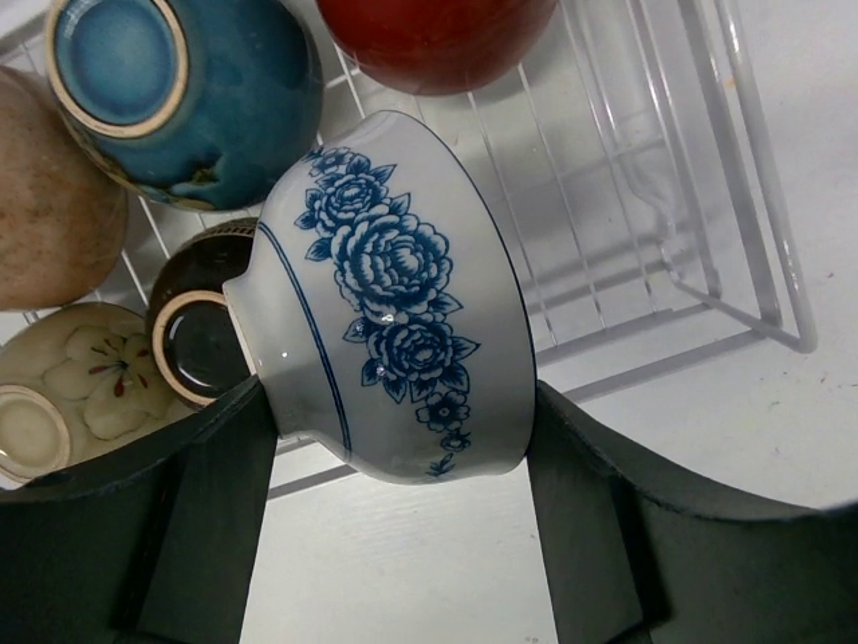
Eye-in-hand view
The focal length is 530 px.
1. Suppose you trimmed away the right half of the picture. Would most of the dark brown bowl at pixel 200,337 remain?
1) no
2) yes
2
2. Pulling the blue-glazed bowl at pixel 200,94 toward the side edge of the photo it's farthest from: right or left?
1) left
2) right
2
